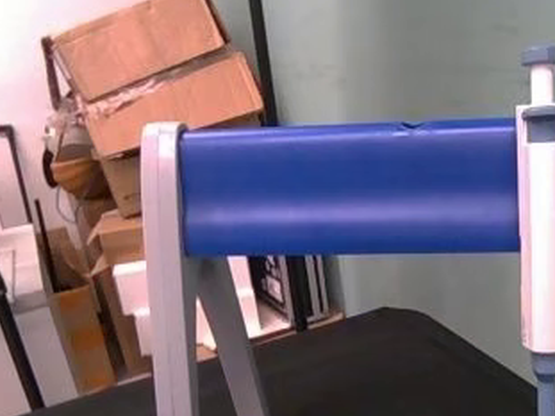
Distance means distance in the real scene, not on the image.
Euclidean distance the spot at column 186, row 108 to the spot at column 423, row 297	0.71m
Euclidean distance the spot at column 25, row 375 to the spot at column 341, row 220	0.88m
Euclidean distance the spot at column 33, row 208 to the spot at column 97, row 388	0.69m
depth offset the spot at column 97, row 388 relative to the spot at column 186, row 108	0.49m
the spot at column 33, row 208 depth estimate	2.52m
